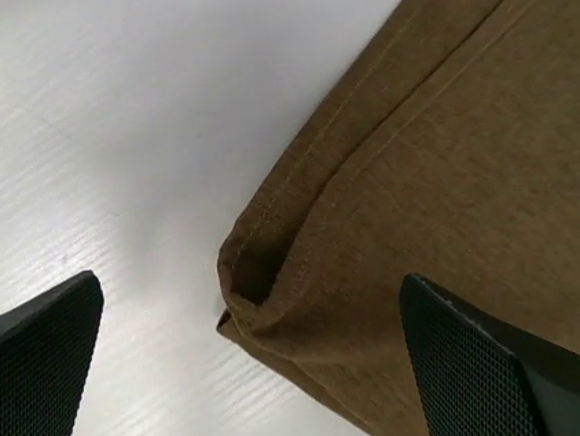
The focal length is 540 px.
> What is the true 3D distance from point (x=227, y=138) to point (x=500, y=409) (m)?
0.158 m
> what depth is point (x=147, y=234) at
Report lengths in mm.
222 mm
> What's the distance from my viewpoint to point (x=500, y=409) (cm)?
9.0 cm
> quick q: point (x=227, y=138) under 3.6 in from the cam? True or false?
false
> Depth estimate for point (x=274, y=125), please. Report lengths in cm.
22.4 cm
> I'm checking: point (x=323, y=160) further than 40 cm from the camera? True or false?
false
